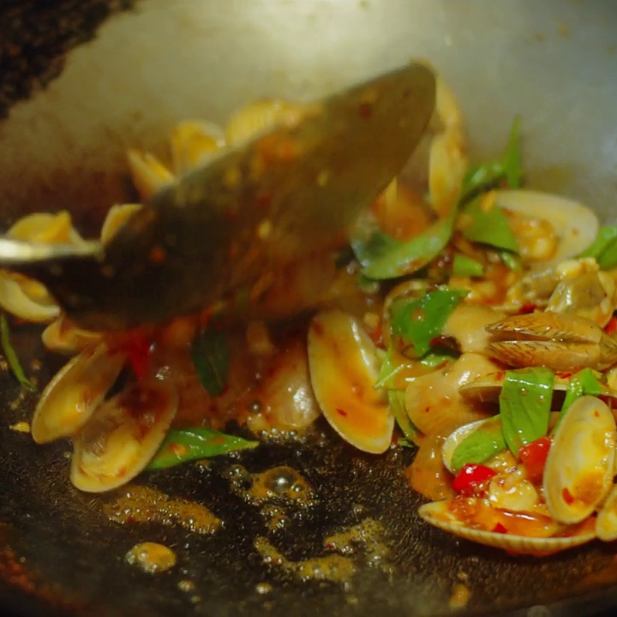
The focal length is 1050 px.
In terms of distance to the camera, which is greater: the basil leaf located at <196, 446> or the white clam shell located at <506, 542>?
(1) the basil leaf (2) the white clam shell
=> 1
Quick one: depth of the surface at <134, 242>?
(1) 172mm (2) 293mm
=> 2
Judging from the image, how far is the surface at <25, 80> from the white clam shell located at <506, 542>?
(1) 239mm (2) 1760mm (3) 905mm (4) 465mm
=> 1
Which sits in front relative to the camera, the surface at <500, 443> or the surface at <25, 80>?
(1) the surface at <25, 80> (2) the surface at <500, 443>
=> 2
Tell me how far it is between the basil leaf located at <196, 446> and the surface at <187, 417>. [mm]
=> 15mm
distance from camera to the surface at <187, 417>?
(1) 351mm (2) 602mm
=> 1
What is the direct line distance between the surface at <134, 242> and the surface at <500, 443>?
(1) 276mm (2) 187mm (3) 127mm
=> 3
